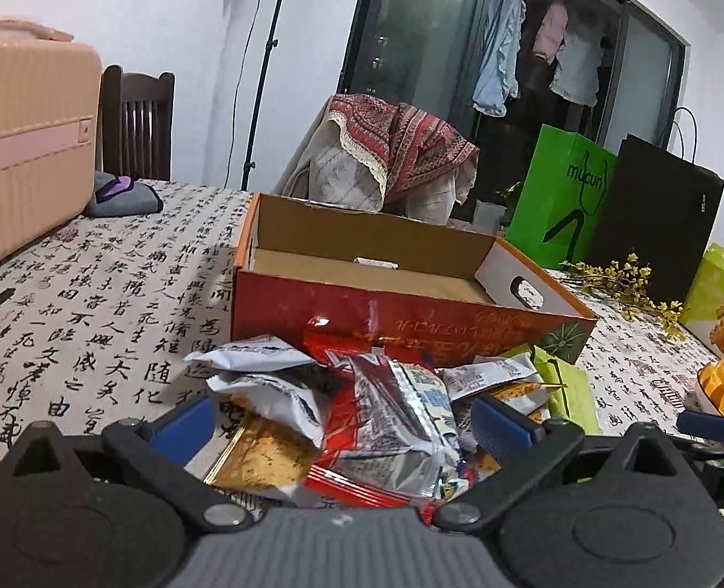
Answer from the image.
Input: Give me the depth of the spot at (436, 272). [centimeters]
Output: 54
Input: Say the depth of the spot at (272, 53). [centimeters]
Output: 154
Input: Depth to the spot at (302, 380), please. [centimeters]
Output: 25
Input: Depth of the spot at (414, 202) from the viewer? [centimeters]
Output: 137
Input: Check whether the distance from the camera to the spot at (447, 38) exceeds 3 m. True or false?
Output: false
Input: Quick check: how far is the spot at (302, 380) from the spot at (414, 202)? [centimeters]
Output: 119
